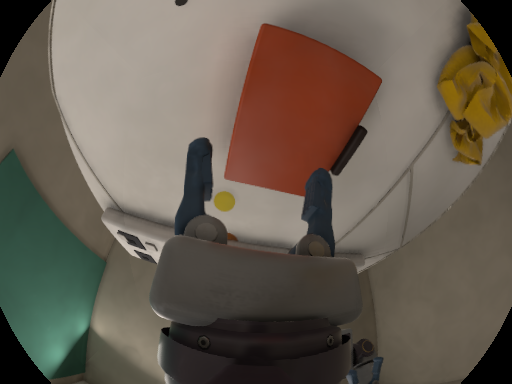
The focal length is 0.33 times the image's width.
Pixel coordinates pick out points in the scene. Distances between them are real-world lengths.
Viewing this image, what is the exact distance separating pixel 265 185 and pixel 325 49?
15.1 centimetres

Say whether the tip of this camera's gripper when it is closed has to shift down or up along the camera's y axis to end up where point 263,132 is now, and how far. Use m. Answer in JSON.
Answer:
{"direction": "up", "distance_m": 0.033}

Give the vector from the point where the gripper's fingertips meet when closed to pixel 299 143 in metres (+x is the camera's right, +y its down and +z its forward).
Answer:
(0.036, -0.025, 0.030)

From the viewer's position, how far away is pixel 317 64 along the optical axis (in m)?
0.097

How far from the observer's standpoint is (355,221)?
343 millimetres

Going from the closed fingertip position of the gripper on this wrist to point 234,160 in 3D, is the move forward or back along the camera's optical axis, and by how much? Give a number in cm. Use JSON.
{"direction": "forward", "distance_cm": 4.8}

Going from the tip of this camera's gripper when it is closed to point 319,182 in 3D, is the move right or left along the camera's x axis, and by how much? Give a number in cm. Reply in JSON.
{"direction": "right", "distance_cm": 3.8}

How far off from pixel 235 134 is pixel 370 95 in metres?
0.129

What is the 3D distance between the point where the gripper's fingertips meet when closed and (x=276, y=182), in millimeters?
71

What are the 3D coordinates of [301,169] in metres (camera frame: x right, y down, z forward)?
(0.048, -0.024, 0.173)

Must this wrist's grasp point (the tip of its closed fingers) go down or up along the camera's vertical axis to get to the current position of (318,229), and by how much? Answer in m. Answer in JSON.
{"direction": "down", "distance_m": 0.041}

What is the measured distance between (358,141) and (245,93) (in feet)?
0.357

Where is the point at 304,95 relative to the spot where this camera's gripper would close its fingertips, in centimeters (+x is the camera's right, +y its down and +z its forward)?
(3.4, -5.7, -0.4)

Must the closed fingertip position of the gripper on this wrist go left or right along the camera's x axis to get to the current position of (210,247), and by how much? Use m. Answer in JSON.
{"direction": "left", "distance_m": 0.018}

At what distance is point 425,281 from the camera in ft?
3.579

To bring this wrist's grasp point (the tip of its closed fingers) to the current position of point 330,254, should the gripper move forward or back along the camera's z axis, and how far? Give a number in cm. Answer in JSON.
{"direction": "back", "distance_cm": 4.9}

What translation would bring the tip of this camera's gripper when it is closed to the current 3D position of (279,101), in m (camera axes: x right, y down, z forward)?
(0.014, -0.053, 0.002)

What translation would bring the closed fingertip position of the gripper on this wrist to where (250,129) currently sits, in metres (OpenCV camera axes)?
(-0.010, -0.035, 0.022)

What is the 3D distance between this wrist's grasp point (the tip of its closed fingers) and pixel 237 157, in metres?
0.053

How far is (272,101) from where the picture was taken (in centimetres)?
12.3
